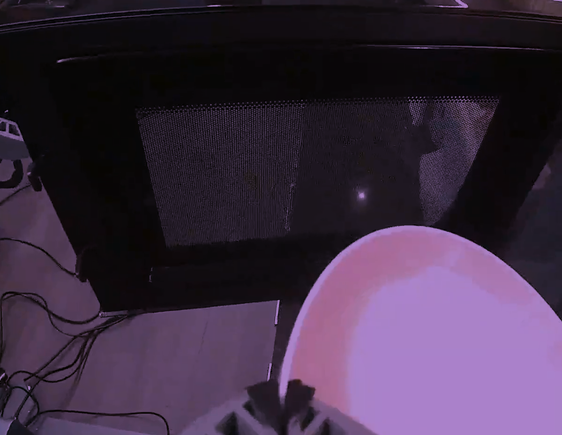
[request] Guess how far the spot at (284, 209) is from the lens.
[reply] 409 millimeters
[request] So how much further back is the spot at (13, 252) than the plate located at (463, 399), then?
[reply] 1413 millimeters
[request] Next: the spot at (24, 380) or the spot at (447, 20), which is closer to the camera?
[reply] the spot at (447, 20)
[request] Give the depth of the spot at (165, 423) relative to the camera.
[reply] 1126 millimeters
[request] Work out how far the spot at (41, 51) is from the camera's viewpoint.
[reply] 258 millimeters
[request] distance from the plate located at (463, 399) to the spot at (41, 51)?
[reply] 290 millimeters
